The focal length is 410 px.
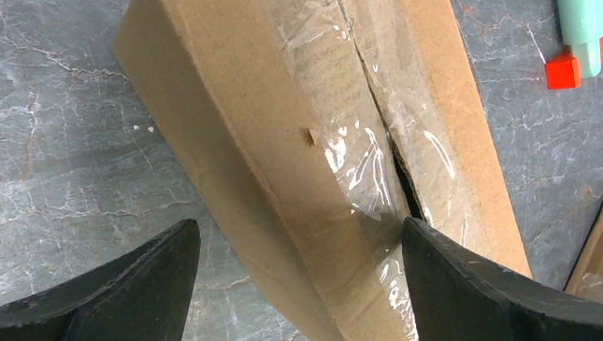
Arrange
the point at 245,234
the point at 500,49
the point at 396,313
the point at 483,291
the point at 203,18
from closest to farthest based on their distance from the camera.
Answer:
the point at 483,291
the point at 203,18
the point at 396,313
the point at 245,234
the point at 500,49

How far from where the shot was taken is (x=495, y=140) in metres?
0.348

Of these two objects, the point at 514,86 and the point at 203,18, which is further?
the point at 514,86

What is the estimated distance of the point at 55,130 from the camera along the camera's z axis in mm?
192

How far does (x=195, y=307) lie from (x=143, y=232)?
55mm

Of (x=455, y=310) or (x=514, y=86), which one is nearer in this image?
(x=455, y=310)

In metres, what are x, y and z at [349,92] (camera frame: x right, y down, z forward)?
(0.015, -0.024, 0.126)

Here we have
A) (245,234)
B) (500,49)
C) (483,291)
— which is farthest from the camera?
(500,49)

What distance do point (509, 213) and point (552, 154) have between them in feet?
0.892

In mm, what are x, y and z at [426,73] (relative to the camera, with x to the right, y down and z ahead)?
(44, -34, 141)

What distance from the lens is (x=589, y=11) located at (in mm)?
343

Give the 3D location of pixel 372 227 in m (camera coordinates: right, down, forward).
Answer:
(0.024, 0.019, 0.137)

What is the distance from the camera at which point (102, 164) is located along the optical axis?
203 mm

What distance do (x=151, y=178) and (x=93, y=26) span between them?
7.9 cm

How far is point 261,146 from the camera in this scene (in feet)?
0.376

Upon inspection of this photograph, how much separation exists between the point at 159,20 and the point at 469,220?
130mm

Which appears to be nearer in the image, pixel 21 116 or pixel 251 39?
pixel 251 39

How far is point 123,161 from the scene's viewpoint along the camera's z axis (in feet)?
0.680

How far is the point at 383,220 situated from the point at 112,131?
0.144m

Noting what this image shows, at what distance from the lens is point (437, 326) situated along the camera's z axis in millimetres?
109

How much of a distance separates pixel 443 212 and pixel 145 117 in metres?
0.153

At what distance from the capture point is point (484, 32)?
1.071 ft

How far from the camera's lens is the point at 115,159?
0.674 feet
